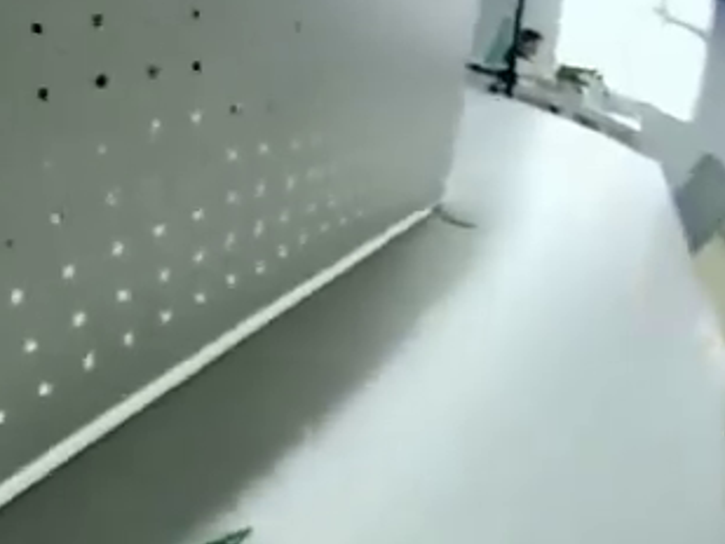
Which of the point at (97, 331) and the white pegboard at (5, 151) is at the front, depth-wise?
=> the white pegboard at (5, 151)
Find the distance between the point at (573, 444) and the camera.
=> about 293 millimeters
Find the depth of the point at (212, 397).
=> about 269 millimeters
